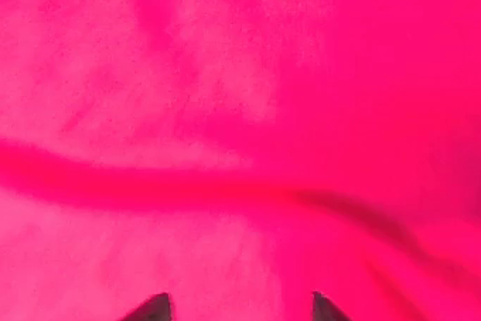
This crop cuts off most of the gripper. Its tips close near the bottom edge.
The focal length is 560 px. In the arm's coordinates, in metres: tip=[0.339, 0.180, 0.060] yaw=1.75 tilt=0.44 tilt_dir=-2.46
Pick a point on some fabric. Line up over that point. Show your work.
Fabric: pixel (72, 112)
Going straight down, the gripper lands at: (274, 232)
Error right in the picture ≈ -0.067 m
Error up in the picture ≈ 0.039 m
Picture right, in the arm's axes = (cos(yaw), sin(yaw)) = (cos(1.75), sin(1.75)) = (-0.178, 0.984)
Picture up, in the arm's axes = (-sin(yaw), cos(yaw)) = (-0.984, -0.178)
Move = error right * picture right + error up * picture up = -0.067 * (-0.178, 0.984) + 0.039 * (-0.984, -0.178) = (-0.026, -0.073) m
Target = tip + move = (0.339, 0.180) + (-0.026, -0.073) = (0.313, 0.107) m
Length of the move = sqrt((-0.026)^2 + (-0.073)^2) = 0.077 m
Lined up before moving (within 0.02 m)? 0.077 >= 0.02, so no
